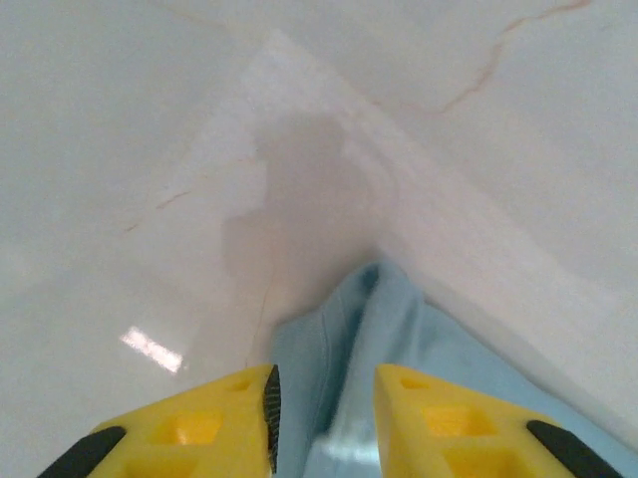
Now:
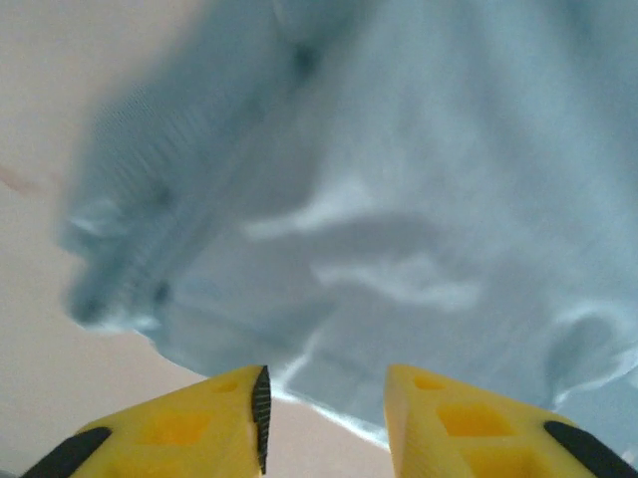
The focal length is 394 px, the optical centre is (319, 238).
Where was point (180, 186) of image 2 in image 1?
out of view
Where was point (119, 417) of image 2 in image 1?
on the gripper
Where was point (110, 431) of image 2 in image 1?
on the gripper
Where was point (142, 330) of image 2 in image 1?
out of view
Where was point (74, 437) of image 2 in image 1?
on the gripper
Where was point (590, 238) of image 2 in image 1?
out of view
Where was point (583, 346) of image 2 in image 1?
out of view
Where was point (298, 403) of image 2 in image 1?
out of view
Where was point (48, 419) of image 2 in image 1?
out of view
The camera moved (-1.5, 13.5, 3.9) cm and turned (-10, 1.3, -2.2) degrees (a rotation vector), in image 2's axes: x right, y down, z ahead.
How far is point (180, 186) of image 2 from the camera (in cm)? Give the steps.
In image 1: out of view, so can't triangulate
Estimated depth ~ 14.2 cm
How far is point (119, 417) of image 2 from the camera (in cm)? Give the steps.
In image 1: it moves with the camera, so can't triangulate
Estimated depth ~ 6.8 cm
